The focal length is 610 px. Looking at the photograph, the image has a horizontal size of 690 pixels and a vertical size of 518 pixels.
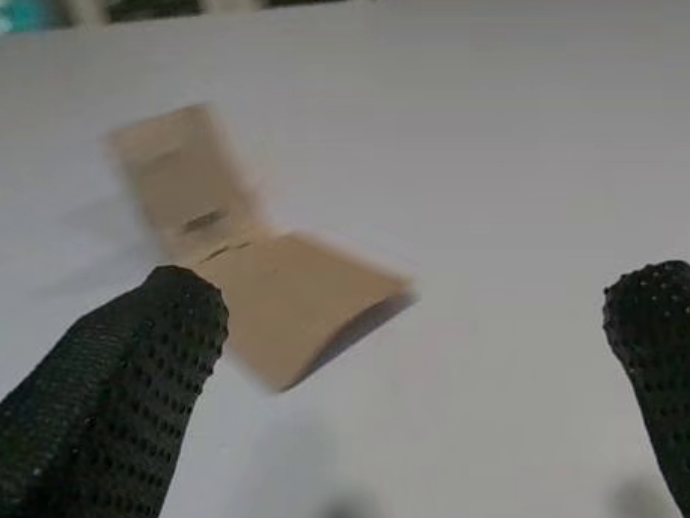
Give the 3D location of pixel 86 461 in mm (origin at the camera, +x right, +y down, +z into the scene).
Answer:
(-26, 20, 63)

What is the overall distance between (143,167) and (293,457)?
143 mm

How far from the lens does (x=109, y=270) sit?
0.856 ft

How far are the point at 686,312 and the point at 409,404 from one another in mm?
110

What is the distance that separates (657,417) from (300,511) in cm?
9.7

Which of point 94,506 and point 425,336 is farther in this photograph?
point 425,336

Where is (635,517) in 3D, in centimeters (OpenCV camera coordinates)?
(6.8, 6.1, 14.2)

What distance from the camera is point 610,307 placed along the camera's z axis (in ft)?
0.34

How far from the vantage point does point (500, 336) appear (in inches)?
7.82

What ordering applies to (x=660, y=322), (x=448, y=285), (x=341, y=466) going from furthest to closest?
1. (x=448, y=285)
2. (x=341, y=466)
3. (x=660, y=322)

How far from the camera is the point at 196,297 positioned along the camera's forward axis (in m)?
0.09

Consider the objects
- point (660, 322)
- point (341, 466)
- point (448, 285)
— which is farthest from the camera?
point (448, 285)

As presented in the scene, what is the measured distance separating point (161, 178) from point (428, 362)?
14.0cm

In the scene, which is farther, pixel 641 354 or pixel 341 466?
pixel 341 466

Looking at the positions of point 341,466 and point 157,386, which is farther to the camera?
point 341,466

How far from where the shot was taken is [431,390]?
0.603 feet

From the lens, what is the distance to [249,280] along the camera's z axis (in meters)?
0.24

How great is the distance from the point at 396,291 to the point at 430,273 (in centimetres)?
2.2

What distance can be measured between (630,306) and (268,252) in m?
0.18

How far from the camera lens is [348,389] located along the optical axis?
18.9 centimetres

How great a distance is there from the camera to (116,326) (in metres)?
0.08

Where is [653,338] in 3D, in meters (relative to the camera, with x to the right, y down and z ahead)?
(0.046, 0.012, 0.090)

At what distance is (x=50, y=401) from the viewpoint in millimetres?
66
